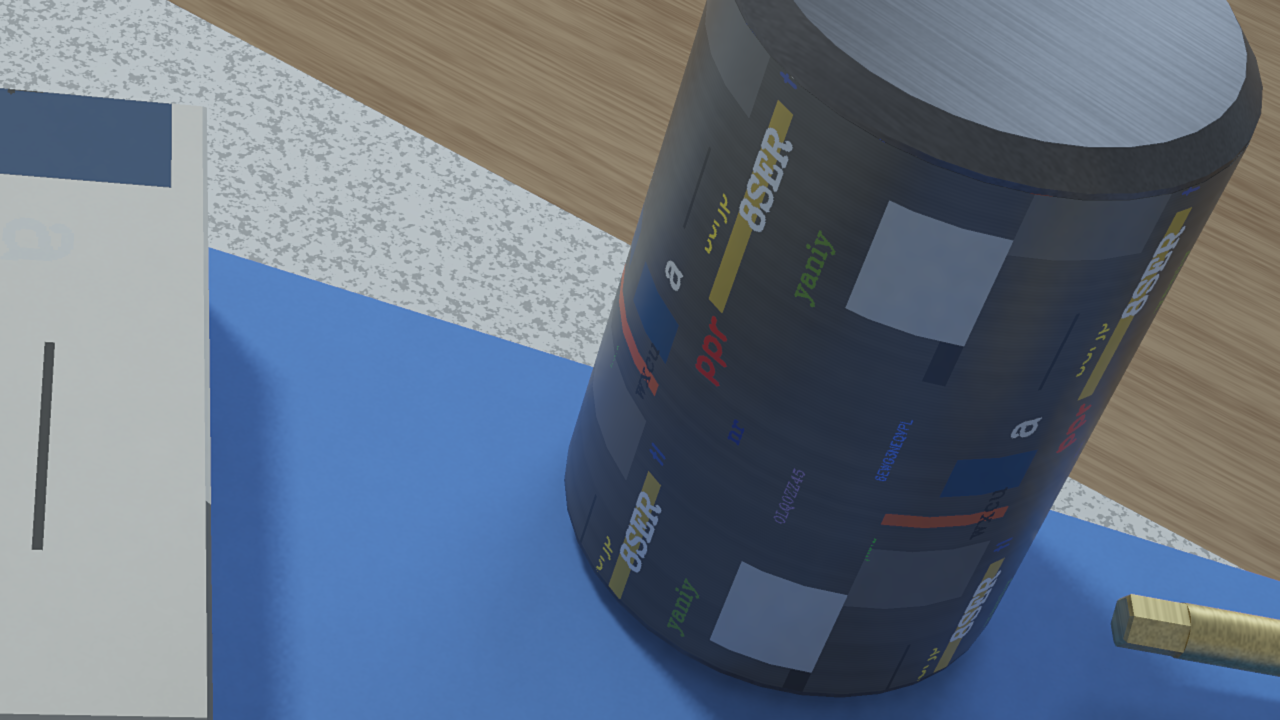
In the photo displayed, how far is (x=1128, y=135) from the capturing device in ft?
0.884

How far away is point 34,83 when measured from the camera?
399 millimetres

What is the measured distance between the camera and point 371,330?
1.224 ft

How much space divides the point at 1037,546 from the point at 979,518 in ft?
0.220

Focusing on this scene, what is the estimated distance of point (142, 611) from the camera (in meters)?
0.274

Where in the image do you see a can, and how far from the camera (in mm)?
(888, 313), 280 mm

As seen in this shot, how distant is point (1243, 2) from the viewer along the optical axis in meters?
1.950

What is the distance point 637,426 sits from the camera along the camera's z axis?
0.320 m

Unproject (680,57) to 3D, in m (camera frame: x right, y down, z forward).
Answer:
(0.031, -0.233, 1.691)

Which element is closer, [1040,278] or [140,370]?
[1040,278]

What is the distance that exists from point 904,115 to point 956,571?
8.2 centimetres

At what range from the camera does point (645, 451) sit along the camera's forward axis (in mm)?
320

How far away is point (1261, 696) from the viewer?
14.20 inches

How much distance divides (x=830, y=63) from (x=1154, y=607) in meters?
0.124

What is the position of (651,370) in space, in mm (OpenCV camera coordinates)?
(2, 2, 313)

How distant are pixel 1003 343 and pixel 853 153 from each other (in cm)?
3.4

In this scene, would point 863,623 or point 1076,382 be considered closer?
point 1076,382

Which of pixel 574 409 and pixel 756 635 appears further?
pixel 574 409
